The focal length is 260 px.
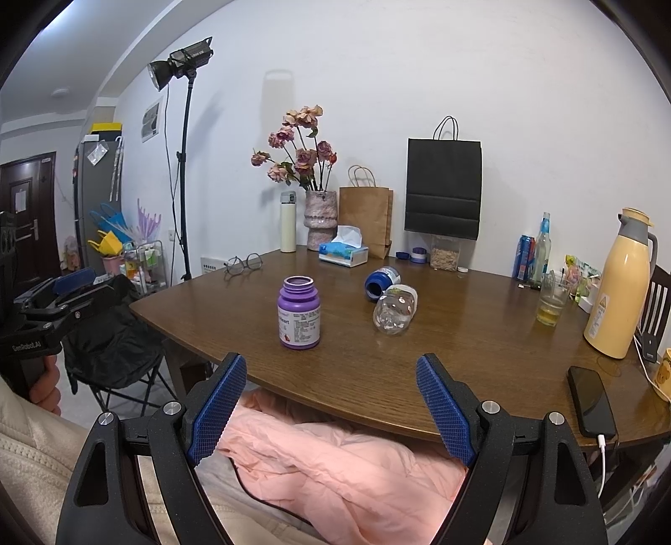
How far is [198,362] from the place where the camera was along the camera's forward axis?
1.874 feet

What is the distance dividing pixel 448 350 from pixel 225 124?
1482 mm

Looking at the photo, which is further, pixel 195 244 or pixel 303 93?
pixel 195 244

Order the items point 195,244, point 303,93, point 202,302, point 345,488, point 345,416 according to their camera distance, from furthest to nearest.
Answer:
point 195,244 → point 303,93 → point 202,302 → point 345,416 → point 345,488

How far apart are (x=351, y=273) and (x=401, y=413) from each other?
1.728 feet

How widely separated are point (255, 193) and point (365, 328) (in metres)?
1.022

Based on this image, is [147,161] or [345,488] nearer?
[345,488]

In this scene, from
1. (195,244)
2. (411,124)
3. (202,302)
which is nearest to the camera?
(202,302)

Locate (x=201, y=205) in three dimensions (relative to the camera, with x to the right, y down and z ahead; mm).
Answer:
(-795, -486, 1384)

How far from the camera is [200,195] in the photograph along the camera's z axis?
1.366m

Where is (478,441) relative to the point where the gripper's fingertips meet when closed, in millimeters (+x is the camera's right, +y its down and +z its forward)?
(44, 12, -70)

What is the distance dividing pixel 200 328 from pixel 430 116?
988 mm

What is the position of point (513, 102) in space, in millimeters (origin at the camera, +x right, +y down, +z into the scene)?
(674, -675, 592)

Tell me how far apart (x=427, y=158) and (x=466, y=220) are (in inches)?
9.45

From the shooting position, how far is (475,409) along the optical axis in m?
0.070

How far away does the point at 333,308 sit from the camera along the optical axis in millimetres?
518

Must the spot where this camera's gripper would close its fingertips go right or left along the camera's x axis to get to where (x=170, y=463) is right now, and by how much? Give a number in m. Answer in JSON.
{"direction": "left", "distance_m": 0.044}

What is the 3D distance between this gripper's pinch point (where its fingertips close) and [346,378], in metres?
0.205

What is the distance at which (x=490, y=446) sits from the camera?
52mm

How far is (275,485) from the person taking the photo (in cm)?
24.5

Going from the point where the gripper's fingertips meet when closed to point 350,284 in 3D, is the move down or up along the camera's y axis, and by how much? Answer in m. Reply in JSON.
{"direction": "up", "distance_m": 0.036}

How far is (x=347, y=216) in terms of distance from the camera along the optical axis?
0.976 m

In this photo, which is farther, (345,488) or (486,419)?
(345,488)

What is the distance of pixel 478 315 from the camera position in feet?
1.615

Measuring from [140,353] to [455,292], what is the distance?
3.942 feet

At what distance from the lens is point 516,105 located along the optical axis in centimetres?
58.9

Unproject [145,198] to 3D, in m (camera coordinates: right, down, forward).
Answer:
(-1.590, -0.740, 1.691)
